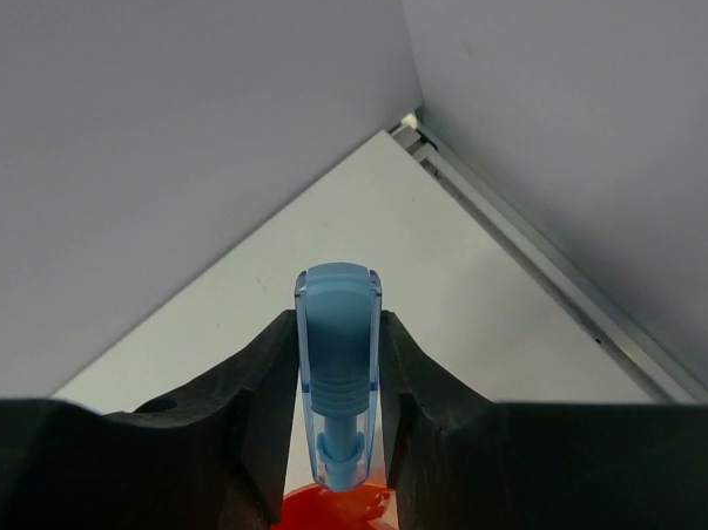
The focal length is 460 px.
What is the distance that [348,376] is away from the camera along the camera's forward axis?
14.1 cm

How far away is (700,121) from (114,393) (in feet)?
1.361

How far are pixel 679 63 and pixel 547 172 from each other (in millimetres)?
135

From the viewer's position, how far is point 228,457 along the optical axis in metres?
0.064

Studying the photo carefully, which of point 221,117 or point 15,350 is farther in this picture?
point 15,350

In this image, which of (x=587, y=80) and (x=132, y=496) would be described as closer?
(x=132, y=496)

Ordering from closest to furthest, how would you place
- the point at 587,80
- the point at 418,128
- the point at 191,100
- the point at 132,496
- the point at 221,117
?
the point at 132,496, the point at 587,80, the point at 191,100, the point at 221,117, the point at 418,128

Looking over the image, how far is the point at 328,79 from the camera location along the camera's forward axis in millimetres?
310

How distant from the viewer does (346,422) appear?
0.149 meters

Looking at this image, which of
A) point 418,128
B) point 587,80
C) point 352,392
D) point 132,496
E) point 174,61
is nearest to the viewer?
point 132,496

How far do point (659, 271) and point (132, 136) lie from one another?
0.305 m

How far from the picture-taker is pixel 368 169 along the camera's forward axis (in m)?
0.379

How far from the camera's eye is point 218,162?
308 mm

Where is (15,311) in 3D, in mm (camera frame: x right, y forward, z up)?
(-223, 301, -31)

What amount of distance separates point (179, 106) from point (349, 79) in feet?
0.395

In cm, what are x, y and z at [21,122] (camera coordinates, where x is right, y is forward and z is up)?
(-15.9, 21.8, 6.8)

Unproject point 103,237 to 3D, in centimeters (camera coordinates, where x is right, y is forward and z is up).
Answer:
(-16.3, 29.9, 1.8)

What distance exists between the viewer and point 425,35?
0.984ft

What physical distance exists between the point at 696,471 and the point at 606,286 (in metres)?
0.332

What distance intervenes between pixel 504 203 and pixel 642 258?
12.4 centimetres

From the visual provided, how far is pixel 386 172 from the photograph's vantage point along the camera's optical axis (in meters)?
0.374

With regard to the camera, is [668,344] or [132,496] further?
[668,344]

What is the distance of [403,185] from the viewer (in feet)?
1.204
